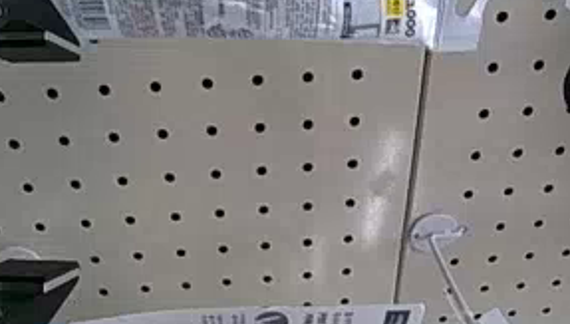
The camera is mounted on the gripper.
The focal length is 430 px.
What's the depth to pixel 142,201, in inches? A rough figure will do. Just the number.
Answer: 11
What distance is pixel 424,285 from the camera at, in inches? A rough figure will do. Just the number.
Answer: 13
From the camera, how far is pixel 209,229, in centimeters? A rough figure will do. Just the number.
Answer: 29
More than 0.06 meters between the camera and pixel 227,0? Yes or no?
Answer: yes
